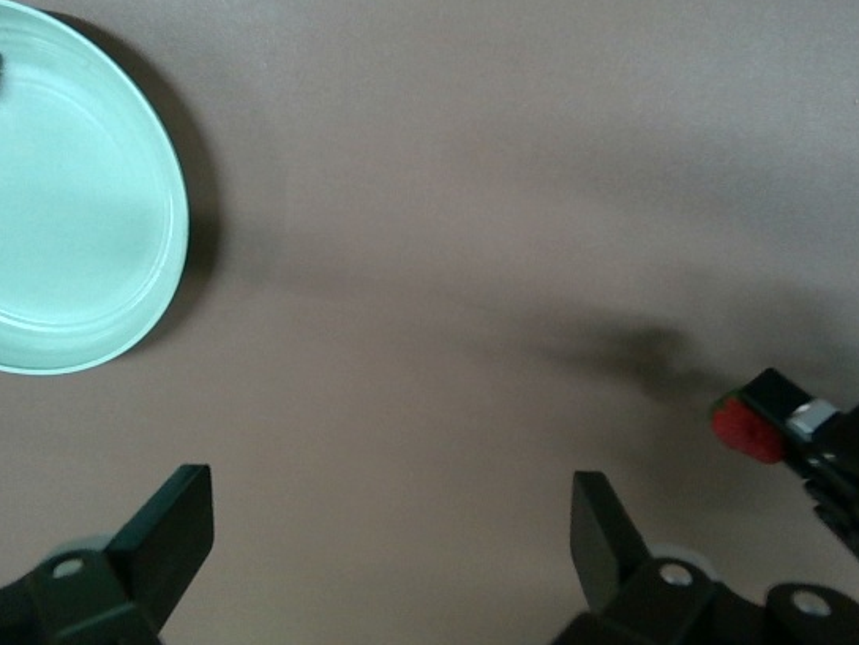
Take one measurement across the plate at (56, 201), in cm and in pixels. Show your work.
Actual size ≈ 18.9 cm
Edges: (54, 19), (54, 372)
Apparent size = 372 − 19 = 353 px
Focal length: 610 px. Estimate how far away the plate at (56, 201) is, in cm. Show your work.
Distance from the camera = focal length × actual size ÷ apparent size = 610 × 18.9 ÷ 353 = 32.7 cm
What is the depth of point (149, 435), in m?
0.382
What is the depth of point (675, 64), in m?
0.303
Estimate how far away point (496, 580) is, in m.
0.405
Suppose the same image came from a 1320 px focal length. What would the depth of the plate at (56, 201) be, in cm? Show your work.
Distance from the camera = focal length × actual size ÷ apparent size = 1320 × 18.9 ÷ 353 = 70.7 cm
